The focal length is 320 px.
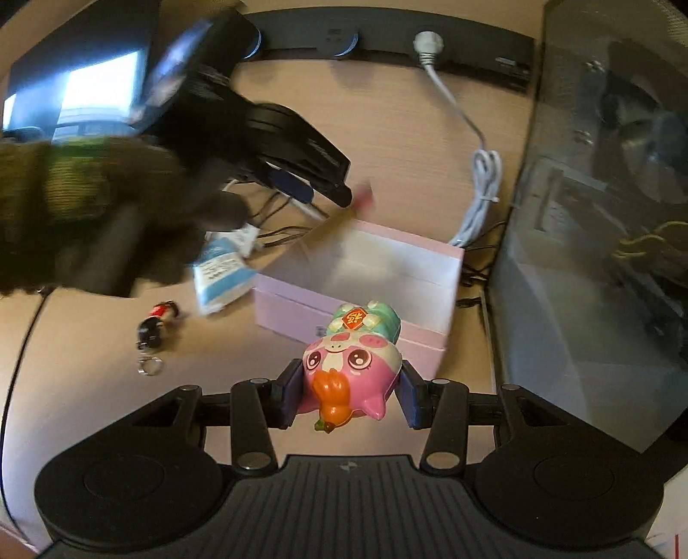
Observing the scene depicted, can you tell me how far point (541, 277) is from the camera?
24.5 cm

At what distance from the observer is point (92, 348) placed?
0.932 feet

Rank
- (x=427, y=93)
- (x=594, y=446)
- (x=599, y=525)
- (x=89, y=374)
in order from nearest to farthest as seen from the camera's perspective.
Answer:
(x=599, y=525)
(x=594, y=446)
(x=89, y=374)
(x=427, y=93)

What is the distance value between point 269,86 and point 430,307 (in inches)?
16.17

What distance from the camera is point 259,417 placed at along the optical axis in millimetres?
76

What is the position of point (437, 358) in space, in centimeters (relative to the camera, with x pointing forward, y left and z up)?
(29.9, -6.9, -5.0)

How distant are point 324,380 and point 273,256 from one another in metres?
0.41

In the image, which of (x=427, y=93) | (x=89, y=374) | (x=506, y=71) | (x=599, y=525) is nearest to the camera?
(x=599, y=525)

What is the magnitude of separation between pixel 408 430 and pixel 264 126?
0.27 meters

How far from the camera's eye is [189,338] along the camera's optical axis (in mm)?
329

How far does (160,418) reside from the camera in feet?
0.24

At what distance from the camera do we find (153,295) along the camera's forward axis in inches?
14.79

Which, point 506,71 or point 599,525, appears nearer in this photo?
point 599,525

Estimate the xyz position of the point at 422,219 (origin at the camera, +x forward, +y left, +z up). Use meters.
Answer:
(0.478, -0.088, 0.129)

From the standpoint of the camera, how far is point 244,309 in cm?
38.3

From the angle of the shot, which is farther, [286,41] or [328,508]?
[286,41]

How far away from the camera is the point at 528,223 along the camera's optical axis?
11.67 inches

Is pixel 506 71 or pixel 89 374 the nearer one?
pixel 89 374

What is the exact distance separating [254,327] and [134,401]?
162 mm

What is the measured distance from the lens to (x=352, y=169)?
1.509ft

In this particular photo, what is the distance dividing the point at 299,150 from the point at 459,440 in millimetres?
182

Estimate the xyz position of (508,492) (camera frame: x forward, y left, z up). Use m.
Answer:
(0.048, -0.026, -0.034)

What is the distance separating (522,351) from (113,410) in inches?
15.03
